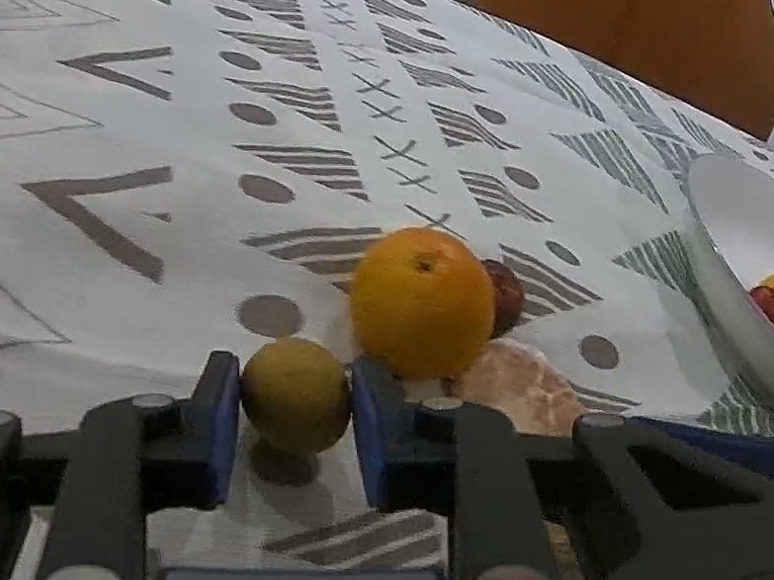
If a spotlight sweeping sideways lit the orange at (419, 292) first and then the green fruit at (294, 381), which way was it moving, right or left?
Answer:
Left.
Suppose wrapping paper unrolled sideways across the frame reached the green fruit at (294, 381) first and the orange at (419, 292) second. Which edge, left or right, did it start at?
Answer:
Left.
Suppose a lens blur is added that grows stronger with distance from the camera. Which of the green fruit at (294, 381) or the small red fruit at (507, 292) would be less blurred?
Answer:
The green fruit.
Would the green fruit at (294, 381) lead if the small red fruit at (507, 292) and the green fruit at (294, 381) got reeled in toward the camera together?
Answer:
Yes.
